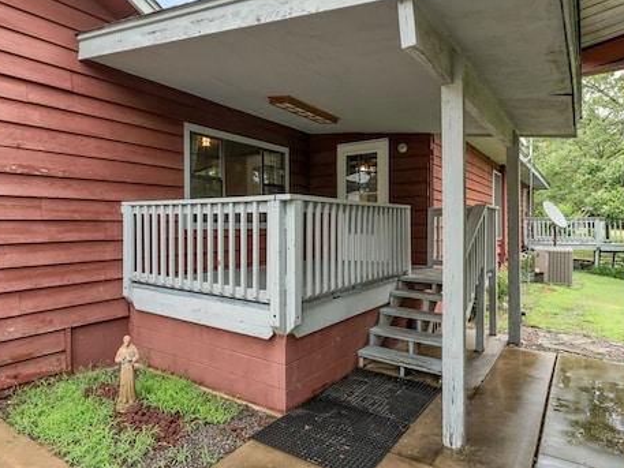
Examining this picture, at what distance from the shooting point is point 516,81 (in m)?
3.52

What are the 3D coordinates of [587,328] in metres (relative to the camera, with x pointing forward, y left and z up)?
(6.24, -3.95, -1.33)

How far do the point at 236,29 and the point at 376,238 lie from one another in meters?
2.58

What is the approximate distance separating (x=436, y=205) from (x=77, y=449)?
5.47 metres

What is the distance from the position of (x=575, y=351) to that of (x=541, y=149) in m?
18.9

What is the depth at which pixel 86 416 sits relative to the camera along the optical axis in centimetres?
293

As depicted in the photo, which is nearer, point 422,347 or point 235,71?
point 235,71

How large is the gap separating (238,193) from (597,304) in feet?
22.6

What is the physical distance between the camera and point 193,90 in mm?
4422

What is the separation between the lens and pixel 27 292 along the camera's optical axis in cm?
335

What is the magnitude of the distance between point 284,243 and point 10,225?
2.25m

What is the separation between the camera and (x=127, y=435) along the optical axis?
2728 mm

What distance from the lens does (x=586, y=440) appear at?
302 cm

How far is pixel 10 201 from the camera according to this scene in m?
3.19

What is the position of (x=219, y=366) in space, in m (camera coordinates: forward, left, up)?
(3.55, 0.80, -1.13)

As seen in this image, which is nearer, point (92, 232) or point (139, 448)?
point (139, 448)

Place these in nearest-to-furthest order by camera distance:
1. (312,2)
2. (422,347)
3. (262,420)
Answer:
(312,2) → (262,420) → (422,347)

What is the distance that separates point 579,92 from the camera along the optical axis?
4.10 meters

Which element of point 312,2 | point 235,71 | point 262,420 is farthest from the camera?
point 235,71

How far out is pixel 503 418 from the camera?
3.30 meters

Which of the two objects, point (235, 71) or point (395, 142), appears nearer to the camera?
point (235, 71)

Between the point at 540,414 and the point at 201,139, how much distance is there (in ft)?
13.9

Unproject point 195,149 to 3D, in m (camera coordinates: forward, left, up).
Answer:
(4.75, 1.38, 1.01)
